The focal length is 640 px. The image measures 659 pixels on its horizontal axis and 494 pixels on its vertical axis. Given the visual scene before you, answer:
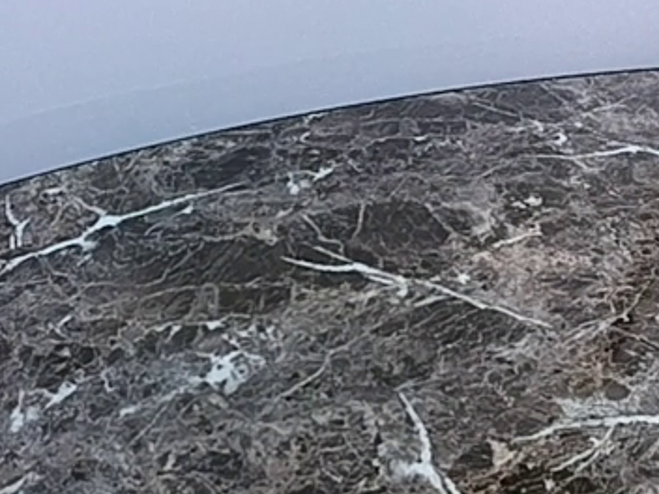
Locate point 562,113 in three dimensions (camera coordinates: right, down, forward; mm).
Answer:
(219, -128, 571)

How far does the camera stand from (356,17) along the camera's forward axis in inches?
21.37

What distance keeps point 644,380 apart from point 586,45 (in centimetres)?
45.2

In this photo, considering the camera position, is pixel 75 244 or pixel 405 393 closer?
pixel 405 393

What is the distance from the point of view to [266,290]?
0.386 metres

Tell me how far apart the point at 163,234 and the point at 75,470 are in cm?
18.2

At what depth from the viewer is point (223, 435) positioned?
30.8cm

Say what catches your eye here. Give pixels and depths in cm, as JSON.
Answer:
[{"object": "dark marble tabletop", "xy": [309, 330], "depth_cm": 36.3}]

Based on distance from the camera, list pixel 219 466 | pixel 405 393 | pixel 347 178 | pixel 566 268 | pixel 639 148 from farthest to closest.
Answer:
pixel 639 148 → pixel 347 178 → pixel 566 268 → pixel 405 393 → pixel 219 466

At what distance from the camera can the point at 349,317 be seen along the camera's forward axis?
37.2 cm

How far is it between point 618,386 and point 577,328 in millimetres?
46

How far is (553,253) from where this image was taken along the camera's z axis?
1.381 feet

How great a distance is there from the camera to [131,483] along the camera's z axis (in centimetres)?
28.4

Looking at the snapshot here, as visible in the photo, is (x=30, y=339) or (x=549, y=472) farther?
(x=30, y=339)

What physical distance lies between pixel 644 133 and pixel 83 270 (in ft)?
1.641

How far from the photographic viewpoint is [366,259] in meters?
0.410

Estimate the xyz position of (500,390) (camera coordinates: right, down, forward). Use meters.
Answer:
(0.093, 0.076, 0.334)

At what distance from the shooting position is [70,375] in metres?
0.333
